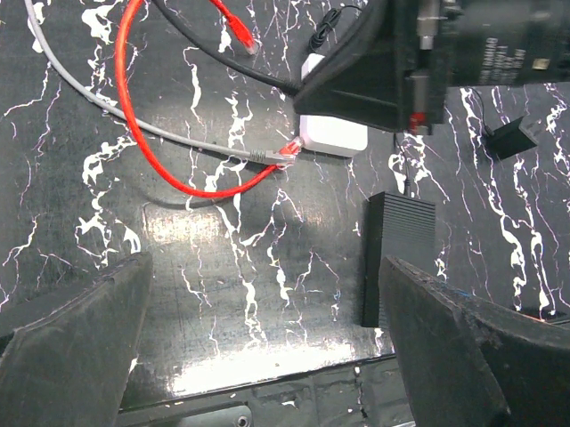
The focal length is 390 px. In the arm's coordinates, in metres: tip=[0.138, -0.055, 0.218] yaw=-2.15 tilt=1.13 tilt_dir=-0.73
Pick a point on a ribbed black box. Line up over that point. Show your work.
Ribbed black box: at (398, 215)
Spot straight below the gripper: (195, 287)
Offset right in the picture ≈ 0.202 m
Offset up in the picture ≈ 0.076 m
Picture right, in the arm's axes = (cos(yaw), sin(yaw)) = (cos(-2.15), sin(-2.15)) = (-0.547, -0.837)
Picture up, in the arm's axes = (-sin(yaw), cos(yaw)) = (0.837, -0.547)
Move = offset right · picture right + offset up · picture up = 0.202 · (-0.547, -0.837) + 0.076 · (0.837, -0.547) = (-0.047, -0.211) m
Target = tip + move = (0.138, -0.055) + (-0.047, -0.211) = (0.091, -0.266) m
Length of the move = √((-0.047)² + (-0.211)²) = 0.216 m
Already lined up (within 0.02 m)? 0.216 ≥ 0.02, so no
